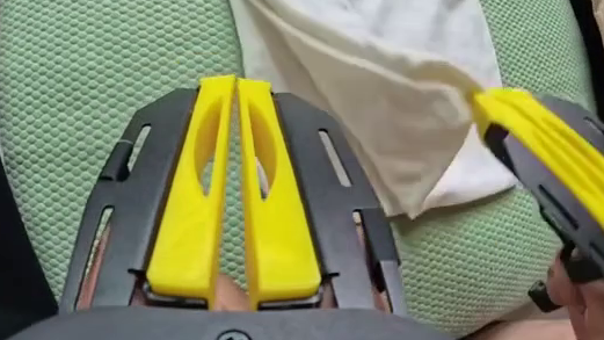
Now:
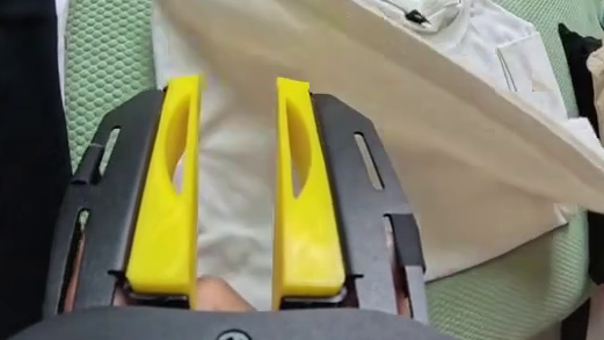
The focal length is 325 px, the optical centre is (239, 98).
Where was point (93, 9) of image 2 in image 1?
out of view
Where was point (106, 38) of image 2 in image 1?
[32, 13]
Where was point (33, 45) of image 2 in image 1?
out of view
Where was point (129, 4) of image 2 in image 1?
out of view
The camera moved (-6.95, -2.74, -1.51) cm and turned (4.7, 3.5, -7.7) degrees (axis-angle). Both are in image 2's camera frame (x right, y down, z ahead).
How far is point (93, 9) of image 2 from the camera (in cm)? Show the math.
Same point in image 1: out of view, so can't triangulate
Estimated depth ≈ 24.6 cm
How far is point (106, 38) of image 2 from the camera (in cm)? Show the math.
Same point in image 1: (32, 13)
Lens distortion: too large to triangulate
Estimated depth ≈ 24.1 cm
